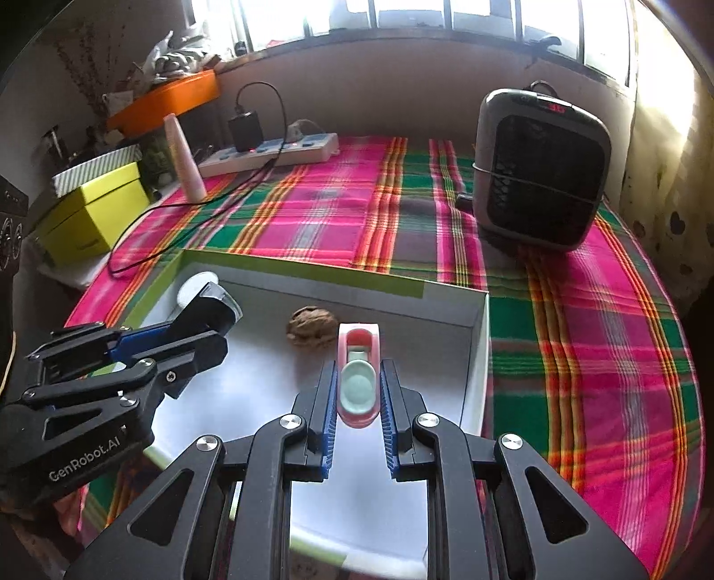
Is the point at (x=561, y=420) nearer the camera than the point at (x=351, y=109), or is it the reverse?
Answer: the point at (x=561, y=420)
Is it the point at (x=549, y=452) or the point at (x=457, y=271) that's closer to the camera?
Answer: The point at (x=549, y=452) is nearer the lens.
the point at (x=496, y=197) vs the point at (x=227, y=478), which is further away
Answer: It would be the point at (x=496, y=197).
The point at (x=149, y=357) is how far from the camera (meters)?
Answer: The depth is 0.095 m.
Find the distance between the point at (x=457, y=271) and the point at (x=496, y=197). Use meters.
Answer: Estimated: 0.071 m.
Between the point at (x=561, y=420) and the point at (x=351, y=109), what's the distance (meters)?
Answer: 0.576 m
